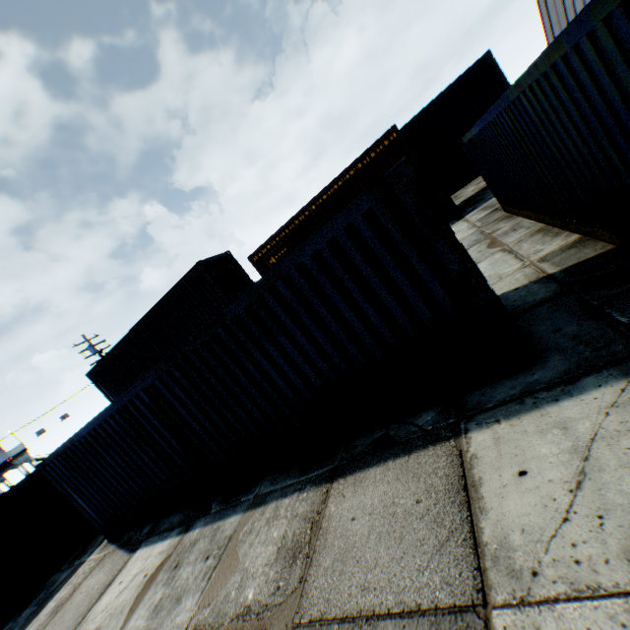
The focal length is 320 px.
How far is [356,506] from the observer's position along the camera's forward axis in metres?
3.92

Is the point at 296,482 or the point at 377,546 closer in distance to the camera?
the point at 377,546

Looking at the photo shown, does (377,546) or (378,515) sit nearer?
(377,546)

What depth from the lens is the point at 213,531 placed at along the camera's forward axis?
5734mm

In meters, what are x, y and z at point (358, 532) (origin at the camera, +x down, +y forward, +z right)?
(2.45, 3.56, 0.50)

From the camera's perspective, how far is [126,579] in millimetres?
6375

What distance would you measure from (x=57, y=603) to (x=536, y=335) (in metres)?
12.0

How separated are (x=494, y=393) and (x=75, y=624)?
889cm

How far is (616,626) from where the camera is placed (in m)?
1.80

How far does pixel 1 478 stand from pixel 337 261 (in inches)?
2275

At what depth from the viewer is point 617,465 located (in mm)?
2467

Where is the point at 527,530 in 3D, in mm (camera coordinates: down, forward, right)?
(1704, 2496, 1681)

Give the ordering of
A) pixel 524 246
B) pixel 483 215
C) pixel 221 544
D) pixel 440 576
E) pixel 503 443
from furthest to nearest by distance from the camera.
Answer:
pixel 483 215 → pixel 524 246 → pixel 221 544 → pixel 503 443 → pixel 440 576

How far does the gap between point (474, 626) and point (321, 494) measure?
8.57 ft

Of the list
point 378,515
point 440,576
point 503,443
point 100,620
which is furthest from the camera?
point 100,620

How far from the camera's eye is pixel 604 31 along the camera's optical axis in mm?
2777

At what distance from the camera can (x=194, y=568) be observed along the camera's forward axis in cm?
511

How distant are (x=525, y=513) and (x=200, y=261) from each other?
46.3 ft

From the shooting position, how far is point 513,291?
595 cm

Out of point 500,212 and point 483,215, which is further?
point 483,215

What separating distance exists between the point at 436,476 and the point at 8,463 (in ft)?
160

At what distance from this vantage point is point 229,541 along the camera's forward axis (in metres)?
5.09

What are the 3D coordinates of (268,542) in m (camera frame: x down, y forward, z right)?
(3.21, 4.44, -0.66)
